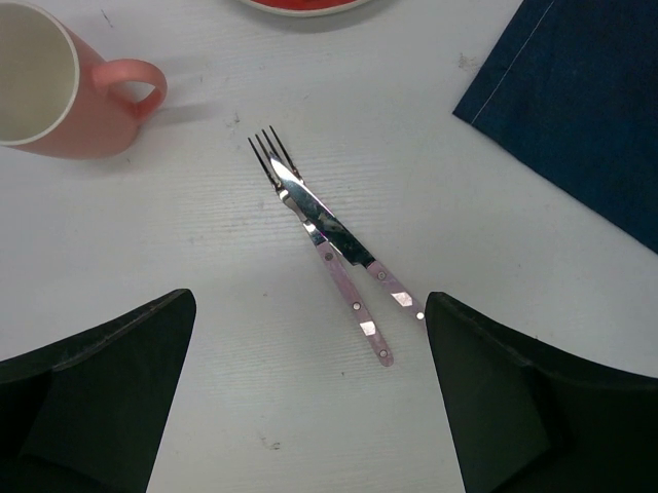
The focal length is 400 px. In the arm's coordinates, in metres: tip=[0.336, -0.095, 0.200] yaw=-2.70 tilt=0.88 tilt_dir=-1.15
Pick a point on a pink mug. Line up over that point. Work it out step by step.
Pink mug: pixel (56, 87)
Where the gripper would land: (312, 272)
Offset right in the image: about -0.161 m
Offset up in the image: about 0.119 m
Image right, in the arm's axes = (cos(yaw), sin(yaw)) = (cos(-2.70), sin(-2.70)) = (-0.904, -0.427)
Image up, in the arm's axes = (-sin(yaw), cos(yaw)) = (0.427, -0.904)
Move = offset right * image right + offset up * image up = -0.161 * (-0.904, -0.427) + 0.119 * (0.427, -0.904) = (0.196, -0.039) m
New position = tip + move = (0.336, -0.095) + (0.196, -0.039) = (0.532, -0.134) m
Length of the move = sqrt(0.196^2 + (-0.039)^2) = 0.200 m
Lined up before moving (within 0.02 m)? 0.200 >= 0.02, so no
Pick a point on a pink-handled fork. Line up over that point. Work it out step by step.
Pink-handled fork: pixel (351, 303)
Where the gripper would land: (312, 272)
Offset right in the image: about 0.031 m
Offset up in the image: about -0.024 m
Image right, in the arm's axes = (cos(yaw), sin(yaw)) = (cos(-2.70), sin(-2.70)) = (-0.904, -0.427)
Image up, in the arm's axes = (-sin(yaw), cos(yaw)) = (0.427, -0.904)
Move = offset right * image right + offset up * image up = 0.031 * (-0.904, -0.427) + (-0.024) * (0.427, -0.904) = (-0.038, 0.008) m
New position = tip + move = (0.336, -0.095) + (-0.038, 0.008) = (0.298, -0.087) m
Length of the move = sqrt((-0.038)^2 + 0.008^2) = 0.039 m
Lined up before moving (within 0.02 m)? 0.039 >= 0.02, so no
